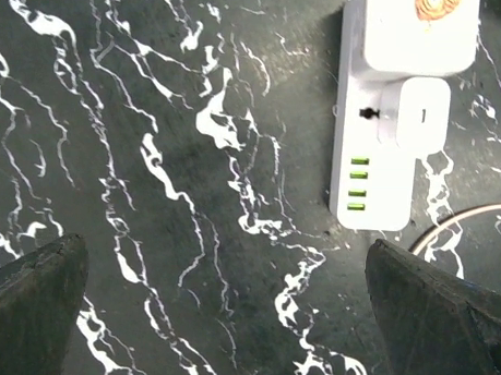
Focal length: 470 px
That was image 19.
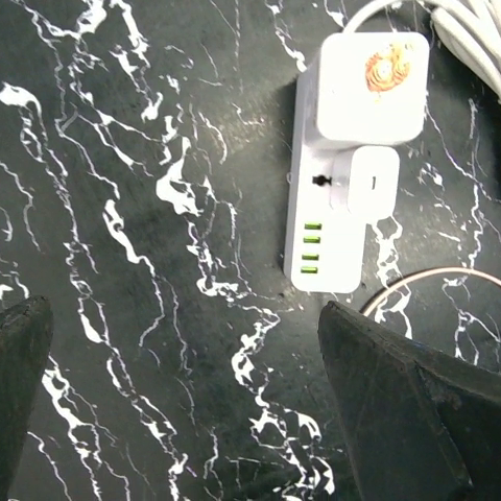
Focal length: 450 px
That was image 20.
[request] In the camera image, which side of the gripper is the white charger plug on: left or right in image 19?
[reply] right
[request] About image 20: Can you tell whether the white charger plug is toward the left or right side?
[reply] right
